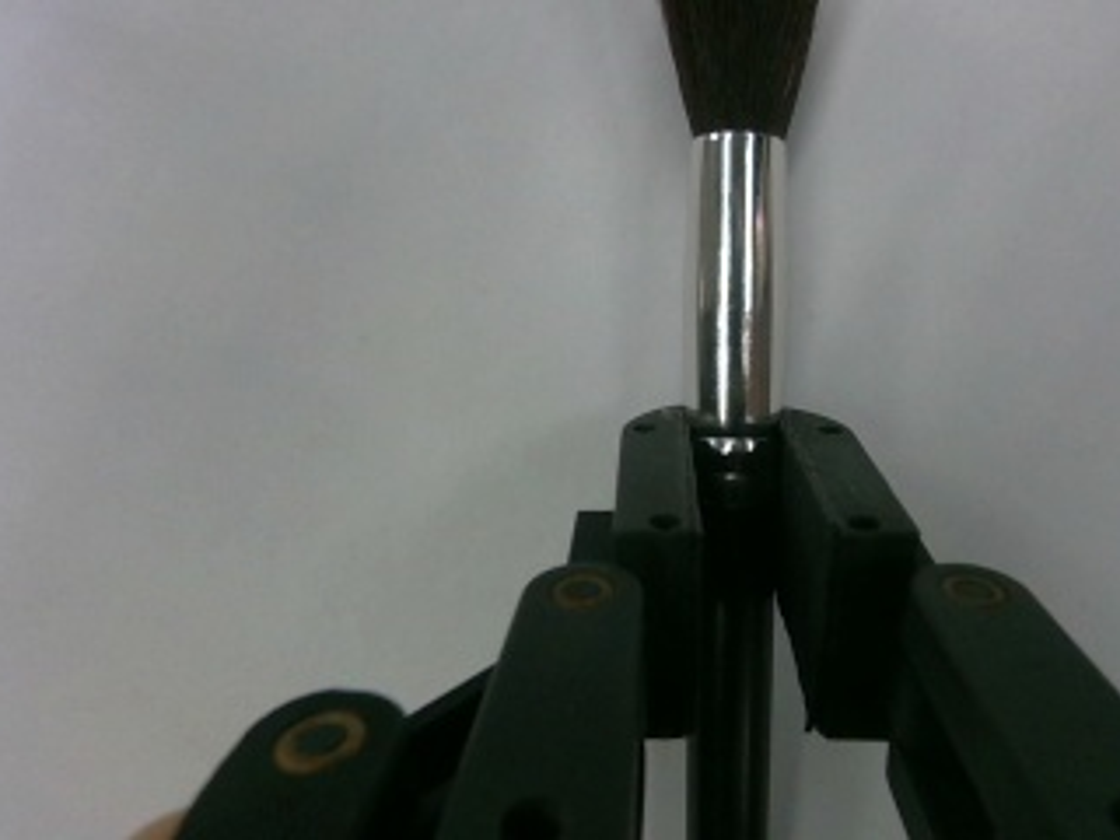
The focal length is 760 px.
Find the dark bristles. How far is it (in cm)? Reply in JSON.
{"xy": [743, 61], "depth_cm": 8.7}
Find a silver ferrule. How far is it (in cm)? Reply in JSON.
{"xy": [740, 281], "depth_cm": 9.1}
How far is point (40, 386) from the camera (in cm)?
11.7
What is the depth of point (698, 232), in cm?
9.5
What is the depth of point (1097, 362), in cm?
10.9
